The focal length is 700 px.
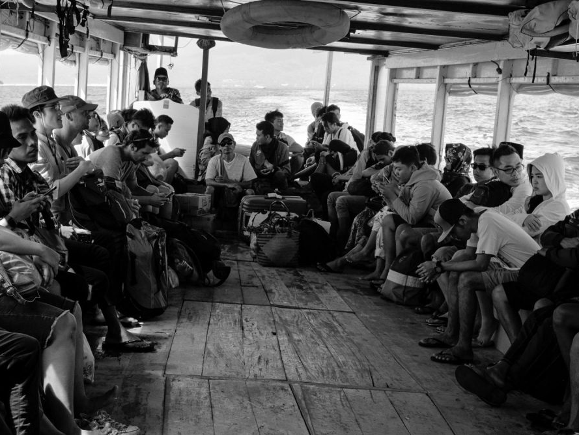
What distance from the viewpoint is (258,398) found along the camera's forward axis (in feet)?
10.9

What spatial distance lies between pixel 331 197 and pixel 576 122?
270cm

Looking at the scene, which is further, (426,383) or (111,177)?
(111,177)

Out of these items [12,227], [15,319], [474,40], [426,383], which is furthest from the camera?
[474,40]

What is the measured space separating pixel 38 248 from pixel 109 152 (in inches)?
91.4

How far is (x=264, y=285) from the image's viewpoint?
5.88 m

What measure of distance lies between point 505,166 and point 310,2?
2.16 metres

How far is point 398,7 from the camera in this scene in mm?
6283

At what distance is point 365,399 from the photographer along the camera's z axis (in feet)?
11.3

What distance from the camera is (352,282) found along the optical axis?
6327 millimetres

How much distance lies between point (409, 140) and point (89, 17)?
5829mm

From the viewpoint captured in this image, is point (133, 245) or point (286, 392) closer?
point (286, 392)

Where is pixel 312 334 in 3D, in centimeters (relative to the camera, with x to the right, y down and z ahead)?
(15, 75, 451)

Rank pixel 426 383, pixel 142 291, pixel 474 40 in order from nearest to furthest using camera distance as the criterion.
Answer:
pixel 426 383 → pixel 142 291 → pixel 474 40

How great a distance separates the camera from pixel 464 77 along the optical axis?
9071mm

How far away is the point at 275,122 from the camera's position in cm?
984

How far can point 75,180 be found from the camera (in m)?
4.04

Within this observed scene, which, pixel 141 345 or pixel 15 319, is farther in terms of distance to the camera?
pixel 141 345

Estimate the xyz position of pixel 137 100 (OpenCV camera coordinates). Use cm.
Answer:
(-243, -188, 1119)

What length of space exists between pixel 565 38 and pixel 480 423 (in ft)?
9.59

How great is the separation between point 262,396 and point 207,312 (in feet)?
5.26

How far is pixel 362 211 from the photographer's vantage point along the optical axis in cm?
704

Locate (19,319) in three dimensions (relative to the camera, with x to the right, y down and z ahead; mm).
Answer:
(-1001, 377, 2585)
